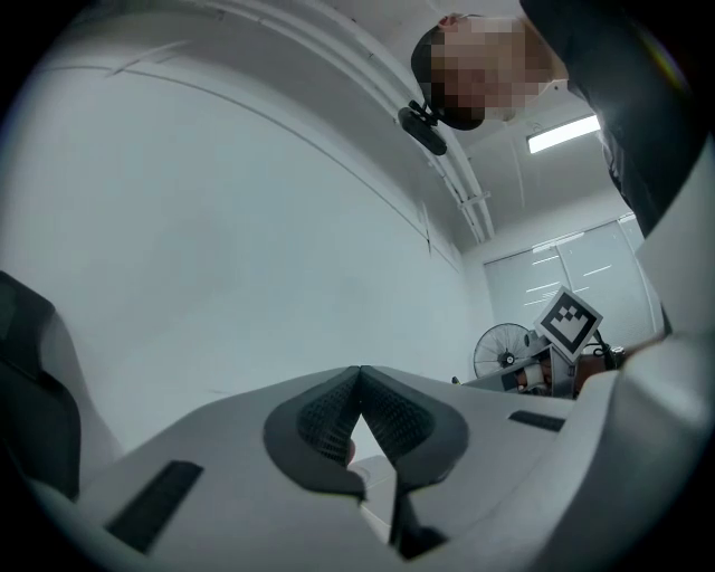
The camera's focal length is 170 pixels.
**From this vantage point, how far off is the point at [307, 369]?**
47.2 cm.

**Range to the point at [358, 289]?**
70.9 cm.

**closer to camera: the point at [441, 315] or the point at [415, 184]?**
The point at [441, 315].

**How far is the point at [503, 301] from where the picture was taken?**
189.7 cm.

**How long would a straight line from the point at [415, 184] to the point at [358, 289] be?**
171.5 cm.

